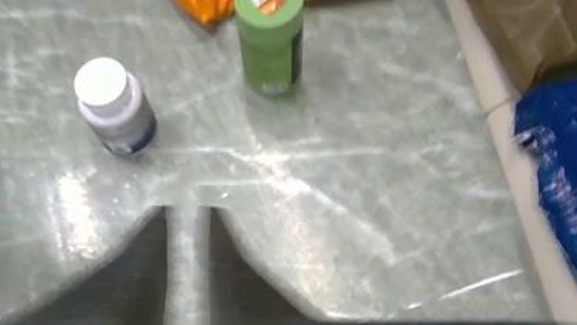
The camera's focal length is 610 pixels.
Query: How far should the jaws open to grab the white-capped bottle near <114, 106>? Measure in mm. Format: JSON
Result: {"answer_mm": 47}
Query: What distance is the white-capped bottle near <114, 106> from the camera at? Measure in mm. Format: JSON
Result: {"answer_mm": 440}
